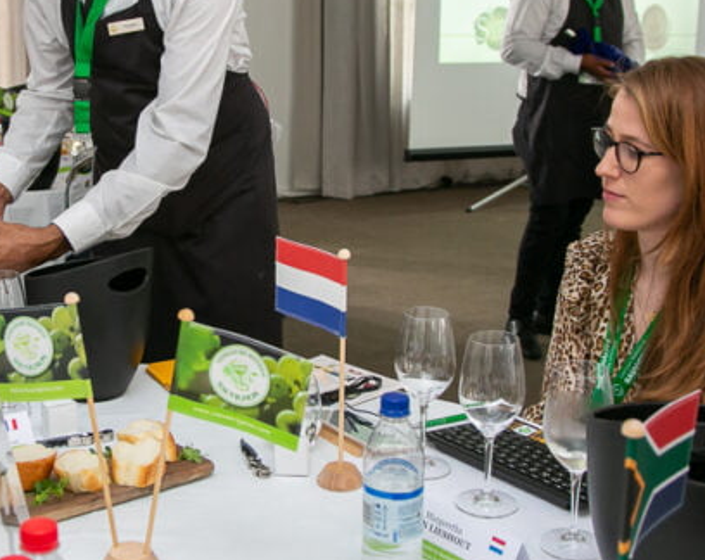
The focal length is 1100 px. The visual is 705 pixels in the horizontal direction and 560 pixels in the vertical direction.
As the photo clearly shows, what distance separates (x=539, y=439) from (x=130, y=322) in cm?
61

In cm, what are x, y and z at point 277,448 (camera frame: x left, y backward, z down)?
(10, -146, 22)

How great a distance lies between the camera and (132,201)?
6.71ft

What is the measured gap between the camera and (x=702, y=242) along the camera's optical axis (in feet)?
5.16

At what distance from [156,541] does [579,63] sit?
11.8ft

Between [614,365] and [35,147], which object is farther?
[35,147]

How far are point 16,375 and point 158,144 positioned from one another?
931mm

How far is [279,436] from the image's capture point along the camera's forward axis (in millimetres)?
1178

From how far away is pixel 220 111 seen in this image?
227cm

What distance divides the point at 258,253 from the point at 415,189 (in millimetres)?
5690

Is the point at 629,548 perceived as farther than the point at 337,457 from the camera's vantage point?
No

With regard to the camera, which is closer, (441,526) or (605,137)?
(441,526)

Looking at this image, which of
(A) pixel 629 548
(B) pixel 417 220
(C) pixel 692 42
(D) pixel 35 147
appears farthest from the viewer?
(C) pixel 692 42

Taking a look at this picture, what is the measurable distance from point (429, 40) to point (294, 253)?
6559 millimetres

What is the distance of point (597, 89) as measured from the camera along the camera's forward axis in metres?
4.53

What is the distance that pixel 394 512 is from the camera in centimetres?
110

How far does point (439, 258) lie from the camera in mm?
6045

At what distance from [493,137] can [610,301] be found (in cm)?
661

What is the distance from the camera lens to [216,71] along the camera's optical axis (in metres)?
2.13

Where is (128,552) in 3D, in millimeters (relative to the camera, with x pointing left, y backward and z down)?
(239, -1183, 290)

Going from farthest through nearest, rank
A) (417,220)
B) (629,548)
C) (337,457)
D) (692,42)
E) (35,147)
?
(692,42), (417,220), (35,147), (337,457), (629,548)

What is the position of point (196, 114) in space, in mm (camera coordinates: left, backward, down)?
(303, -2103, -320)

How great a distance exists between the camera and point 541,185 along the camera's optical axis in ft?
14.5
